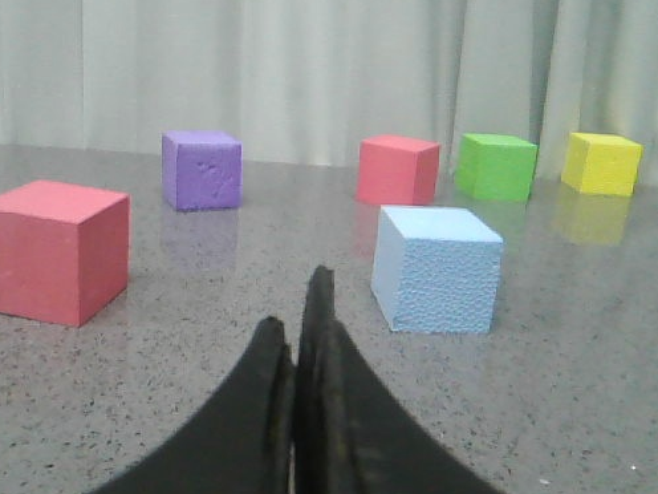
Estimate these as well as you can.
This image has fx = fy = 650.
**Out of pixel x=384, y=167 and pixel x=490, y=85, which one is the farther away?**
Pixel x=490, y=85

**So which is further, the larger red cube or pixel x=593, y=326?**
Pixel x=593, y=326

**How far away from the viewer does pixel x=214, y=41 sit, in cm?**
Roughly 73 centimeters

